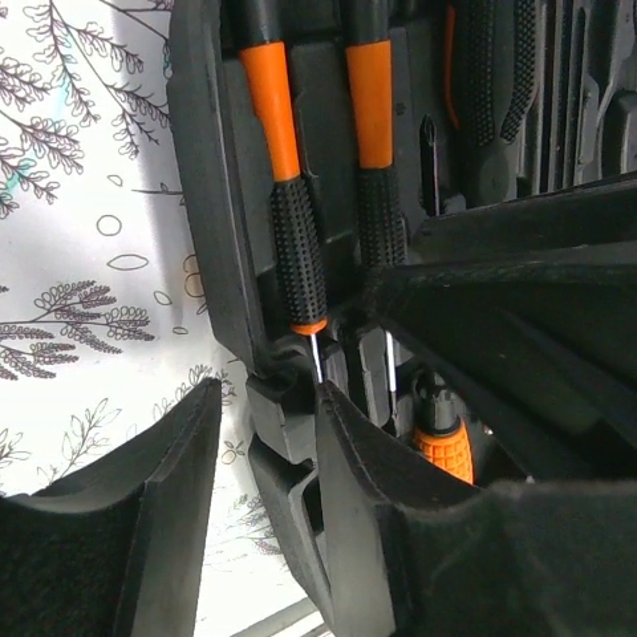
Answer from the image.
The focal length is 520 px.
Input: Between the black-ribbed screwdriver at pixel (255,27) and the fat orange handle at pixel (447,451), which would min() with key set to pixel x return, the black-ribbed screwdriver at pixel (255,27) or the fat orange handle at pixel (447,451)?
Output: The black-ribbed screwdriver.
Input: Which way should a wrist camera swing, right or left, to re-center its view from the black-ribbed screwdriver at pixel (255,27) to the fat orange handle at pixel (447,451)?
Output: Right.
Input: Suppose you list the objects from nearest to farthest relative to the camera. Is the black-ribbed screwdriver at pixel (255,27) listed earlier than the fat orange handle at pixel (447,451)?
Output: Yes.
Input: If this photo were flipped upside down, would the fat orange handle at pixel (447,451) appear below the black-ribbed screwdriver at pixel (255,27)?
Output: No.
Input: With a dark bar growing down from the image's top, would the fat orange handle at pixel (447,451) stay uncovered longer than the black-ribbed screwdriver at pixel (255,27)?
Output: Yes.
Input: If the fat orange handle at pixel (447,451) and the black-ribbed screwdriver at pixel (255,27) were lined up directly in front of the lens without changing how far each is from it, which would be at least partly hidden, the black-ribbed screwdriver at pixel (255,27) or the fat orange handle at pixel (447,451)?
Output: The fat orange handle.
